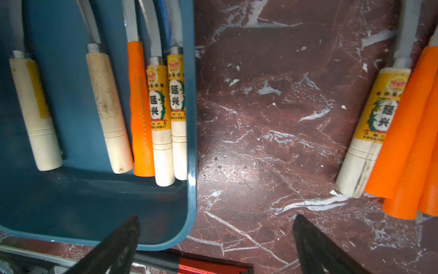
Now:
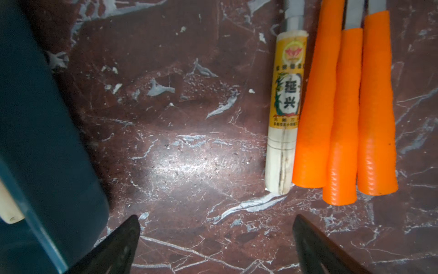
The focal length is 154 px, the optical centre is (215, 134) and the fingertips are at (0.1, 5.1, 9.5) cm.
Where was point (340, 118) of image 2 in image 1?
[419, 144]
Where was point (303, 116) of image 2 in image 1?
[389, 136]
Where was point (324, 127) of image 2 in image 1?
[405, 148]
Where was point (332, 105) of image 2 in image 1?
[415, 132]
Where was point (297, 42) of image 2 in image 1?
[403, 77]
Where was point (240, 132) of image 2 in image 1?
[323, 138]
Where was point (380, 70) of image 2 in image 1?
out of view
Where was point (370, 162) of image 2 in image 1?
[434, 186]
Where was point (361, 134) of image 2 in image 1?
[433, 161]
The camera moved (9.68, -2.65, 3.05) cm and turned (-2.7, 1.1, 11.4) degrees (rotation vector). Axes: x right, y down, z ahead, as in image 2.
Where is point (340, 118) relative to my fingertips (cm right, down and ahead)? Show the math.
Same point in image 1: (419, 144)
Lens distortion: small
Corrected for the turn = (419, 144) rotated by (2.7, -1.1, -11.4) degrees = (409, 97)
Parallax in x = 409 − 340 = 69 px
Pixels from centre = 409 − 215 = 194 px
Depth = (focal length × move right − pixels from centre × move ahead) / parallax = (154 × 9.68 − 194 × 3.05) / 69 = (1490.72 − 591.7) / 69 = 899.02 / 69 = 13.0 cm
Right of the camera = (x − centre x) × depth / focal length = (340 − 215) × 13.0 / 154 = 10.6 cm
Down from the camera = (y − centre y) × depth / focal length = (118 − 134) × 13.0 / 154 = -1.4 cm
From the fingertips = (right, down, depth) − fingertips = (10.6, -1.4, 13.0) − (0.1, 5.1, 9.5) = (10.5, -6.5, 3.5) cm
Between the fingers? no
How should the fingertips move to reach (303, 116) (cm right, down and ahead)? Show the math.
Same point in image 1: (389, 136)
Lens distortion: small
Corrected for the turn = (389, 136) rotated by (2.7, -1.1, -11.4) degrees = (380, 95)
Parallax in x = 380 − 303 = 77 px
Pixels from centre = 380 − 215 = 165 px
Depth = (focal length × move right − pixels from centre × move ahead) / parallax = (154 × 9.68 − 165 × 3.05) / 77 = (1490.72 − 503.25) / 77 = 987.47 / 77 = 12.8 cm
Right of the camera = (x − centre x) × depth / focal length = (303 − 215) × 12.8 / 154 = 7.3 cm
Down from the camera = (y − centre y) × depth / focal length = (116 − 134) × 12.8 / 154 = -1.5 cm
From the fingertips = (right, down, depth) − fingertips = (7.3, -1.5, 12.8) − (0.1, 5.1, 9.5) = (7.2, -6.6, 3.3) cm
Between the fingers? no
